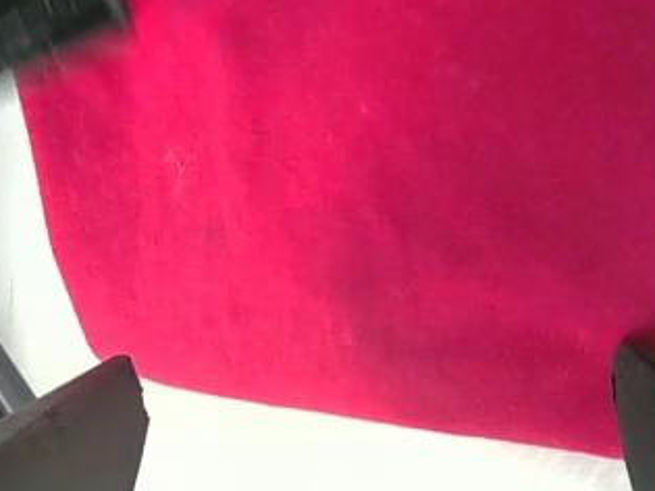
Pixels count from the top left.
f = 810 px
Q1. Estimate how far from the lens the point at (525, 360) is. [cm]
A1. 16.0 cm

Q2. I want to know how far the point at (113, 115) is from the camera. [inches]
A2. 10.0 in

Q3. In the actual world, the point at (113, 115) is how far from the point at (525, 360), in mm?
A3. 155 mm

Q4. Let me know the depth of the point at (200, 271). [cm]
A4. 23.7 cm

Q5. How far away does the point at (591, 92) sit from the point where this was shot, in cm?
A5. 13.8 cm

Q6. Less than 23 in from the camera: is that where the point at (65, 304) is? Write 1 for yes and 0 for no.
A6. 1

